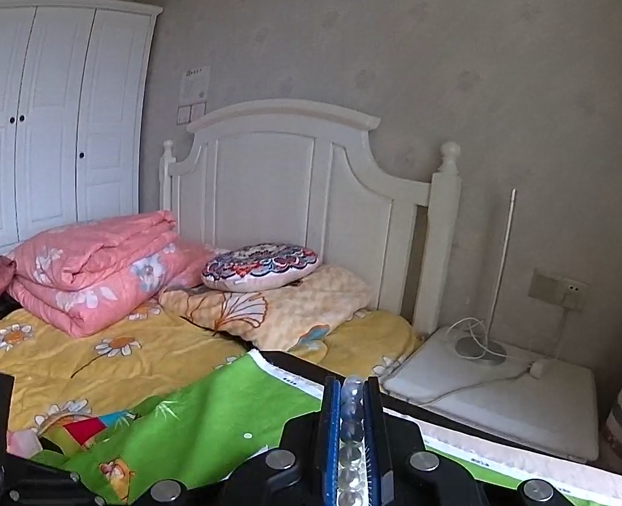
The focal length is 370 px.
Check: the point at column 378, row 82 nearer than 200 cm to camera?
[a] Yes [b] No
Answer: a
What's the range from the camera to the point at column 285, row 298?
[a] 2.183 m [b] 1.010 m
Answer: b
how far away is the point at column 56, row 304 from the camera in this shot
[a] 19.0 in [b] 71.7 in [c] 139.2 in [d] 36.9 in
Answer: d
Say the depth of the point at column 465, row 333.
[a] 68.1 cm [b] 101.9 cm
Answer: b
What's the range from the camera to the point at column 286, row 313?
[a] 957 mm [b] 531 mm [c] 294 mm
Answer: a
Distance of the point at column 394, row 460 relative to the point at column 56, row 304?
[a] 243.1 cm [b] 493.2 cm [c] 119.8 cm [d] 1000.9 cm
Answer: c
